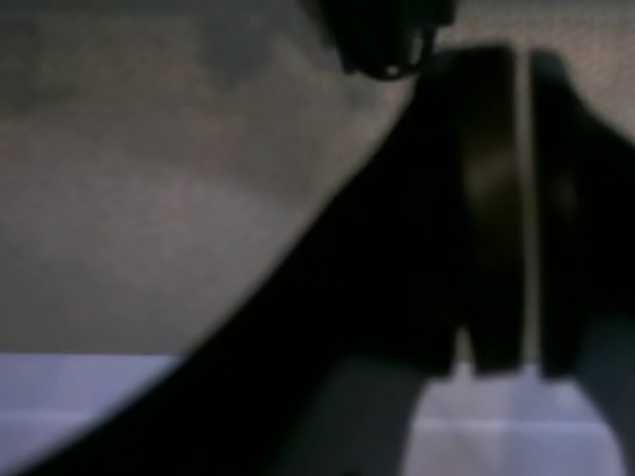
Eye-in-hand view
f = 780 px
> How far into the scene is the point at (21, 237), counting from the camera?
About 89.9 centimetres.
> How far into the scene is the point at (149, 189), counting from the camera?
About 81.1 centimetres.
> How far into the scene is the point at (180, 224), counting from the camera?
About 84.3 centimetres.
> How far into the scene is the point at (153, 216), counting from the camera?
About 83.9 centimetres.
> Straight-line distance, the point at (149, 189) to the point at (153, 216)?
~3.8 centimetres
